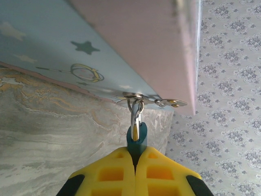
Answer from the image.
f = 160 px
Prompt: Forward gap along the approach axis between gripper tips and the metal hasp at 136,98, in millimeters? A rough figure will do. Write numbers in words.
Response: Twenty millimetres

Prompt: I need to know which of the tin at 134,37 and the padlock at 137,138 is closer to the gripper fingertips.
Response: The padlock

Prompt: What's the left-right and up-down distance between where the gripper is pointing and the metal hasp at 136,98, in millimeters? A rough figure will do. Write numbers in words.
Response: Right: one millimetre, up: twenty-nine millimetres

